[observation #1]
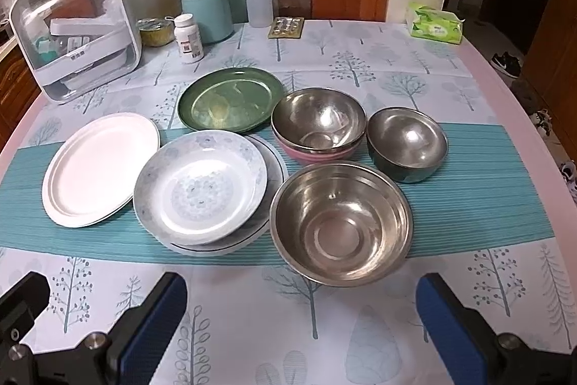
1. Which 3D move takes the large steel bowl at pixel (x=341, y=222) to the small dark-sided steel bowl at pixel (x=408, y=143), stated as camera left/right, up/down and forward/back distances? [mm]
right: 97, up: 103 and forward: 34
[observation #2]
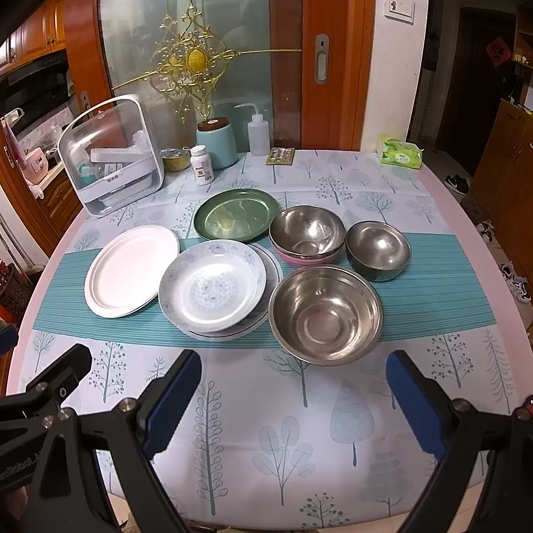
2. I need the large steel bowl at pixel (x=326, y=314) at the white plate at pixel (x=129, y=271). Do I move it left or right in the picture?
left
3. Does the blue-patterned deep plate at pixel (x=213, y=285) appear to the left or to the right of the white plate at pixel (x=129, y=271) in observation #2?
right
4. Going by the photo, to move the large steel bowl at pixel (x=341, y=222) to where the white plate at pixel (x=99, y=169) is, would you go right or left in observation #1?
left
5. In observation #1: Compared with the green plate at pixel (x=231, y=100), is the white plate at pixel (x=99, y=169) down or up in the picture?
down
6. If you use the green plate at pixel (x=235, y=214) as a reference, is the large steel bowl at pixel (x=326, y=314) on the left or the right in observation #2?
right
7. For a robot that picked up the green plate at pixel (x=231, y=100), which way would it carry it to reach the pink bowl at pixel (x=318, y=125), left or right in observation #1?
right
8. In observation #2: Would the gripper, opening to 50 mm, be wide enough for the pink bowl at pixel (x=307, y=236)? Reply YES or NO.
NO
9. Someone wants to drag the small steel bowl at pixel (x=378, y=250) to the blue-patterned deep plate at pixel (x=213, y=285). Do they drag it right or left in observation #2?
left
